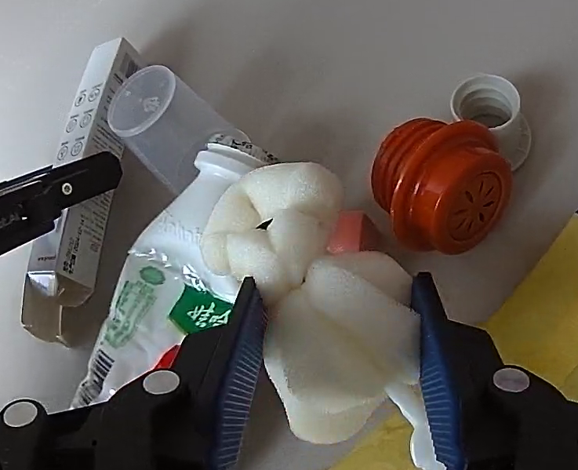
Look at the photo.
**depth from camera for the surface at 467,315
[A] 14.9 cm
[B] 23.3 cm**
[A] 14.9 cm

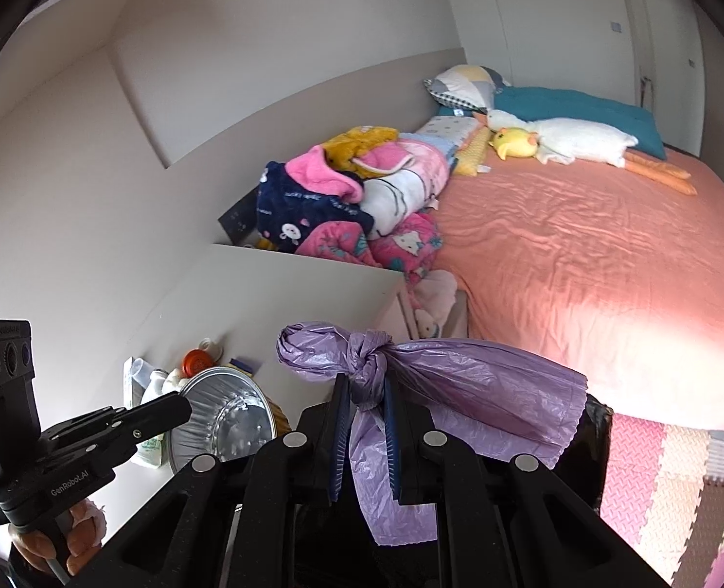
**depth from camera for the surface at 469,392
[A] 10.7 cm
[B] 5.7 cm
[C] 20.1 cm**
[A] 10.7 cm

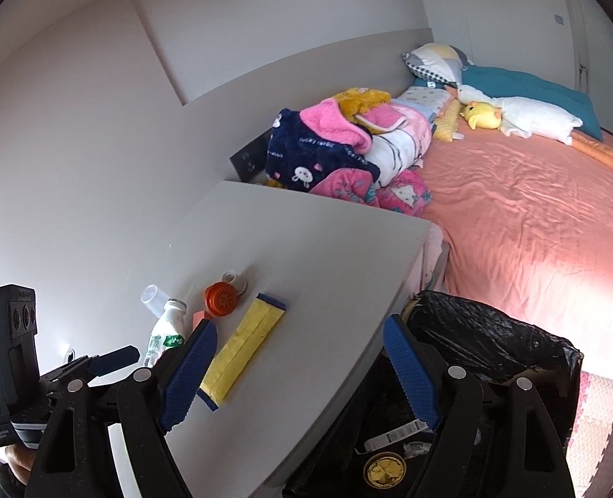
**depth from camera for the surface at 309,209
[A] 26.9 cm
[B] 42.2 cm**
[B] 42.2 cm

